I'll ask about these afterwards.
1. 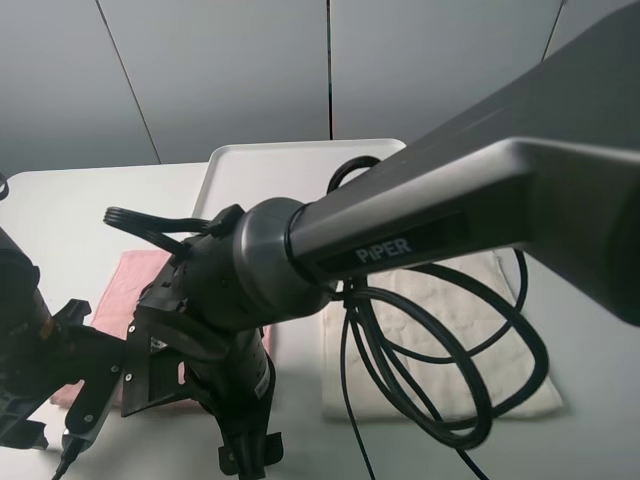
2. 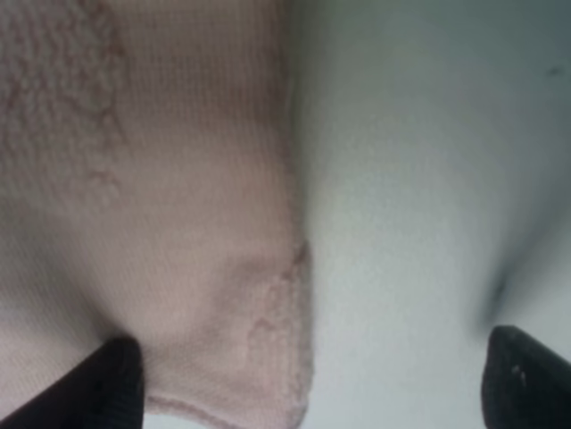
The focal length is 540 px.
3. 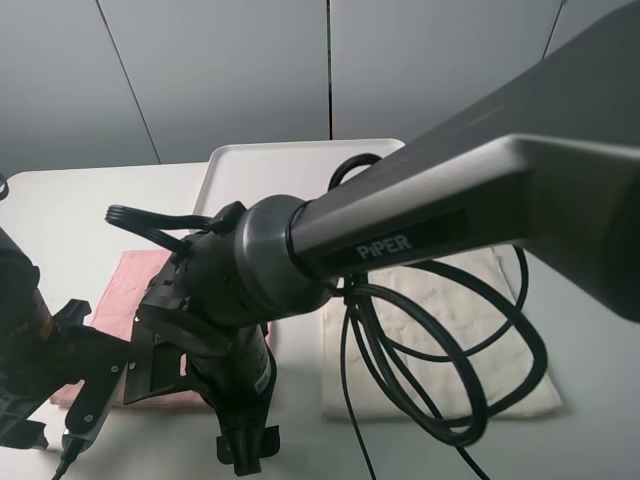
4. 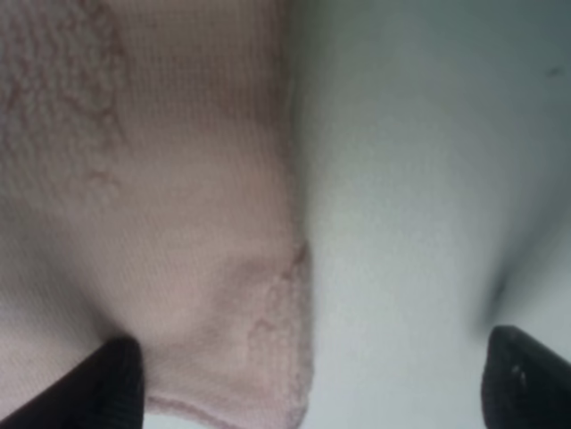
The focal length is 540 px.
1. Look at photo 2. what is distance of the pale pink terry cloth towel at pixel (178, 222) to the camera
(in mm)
108mm
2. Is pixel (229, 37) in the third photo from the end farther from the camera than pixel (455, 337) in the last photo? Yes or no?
No
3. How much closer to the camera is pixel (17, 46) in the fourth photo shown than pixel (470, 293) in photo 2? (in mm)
39mm
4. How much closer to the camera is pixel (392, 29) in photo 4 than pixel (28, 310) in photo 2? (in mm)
26mm
